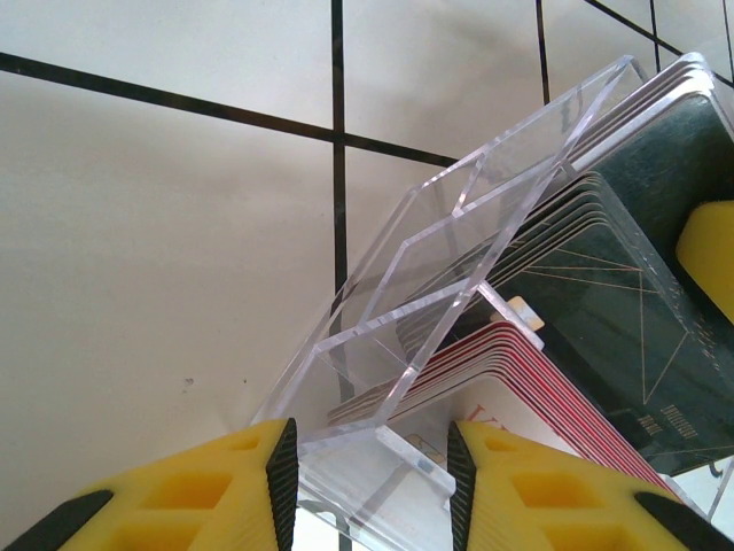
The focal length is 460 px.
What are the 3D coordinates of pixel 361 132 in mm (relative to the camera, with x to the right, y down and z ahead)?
(-1, -45, 140)

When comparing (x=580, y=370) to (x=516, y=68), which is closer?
(x=580, y=370)

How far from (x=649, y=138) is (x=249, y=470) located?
3.98 inches

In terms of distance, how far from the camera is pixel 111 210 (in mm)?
102

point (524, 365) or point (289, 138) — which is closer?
point (524, 365)

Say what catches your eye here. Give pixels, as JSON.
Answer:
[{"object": "clear plastic box", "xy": [459, 230]}]

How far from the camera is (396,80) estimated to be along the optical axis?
14.9cm

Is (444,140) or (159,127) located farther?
(444,140)

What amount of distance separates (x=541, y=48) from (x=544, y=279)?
5.60 inches

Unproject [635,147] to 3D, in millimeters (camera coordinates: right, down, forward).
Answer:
(57, -28, 95)

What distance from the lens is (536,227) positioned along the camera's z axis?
0.10 metres

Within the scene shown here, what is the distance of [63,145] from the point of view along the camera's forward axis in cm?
9.8

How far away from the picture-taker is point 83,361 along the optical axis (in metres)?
0.10

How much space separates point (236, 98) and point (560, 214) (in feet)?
0.28

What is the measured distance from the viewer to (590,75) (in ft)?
0.69

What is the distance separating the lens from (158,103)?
110 mm

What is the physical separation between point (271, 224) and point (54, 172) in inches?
1.94

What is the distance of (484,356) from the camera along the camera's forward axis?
9.1 centimetres
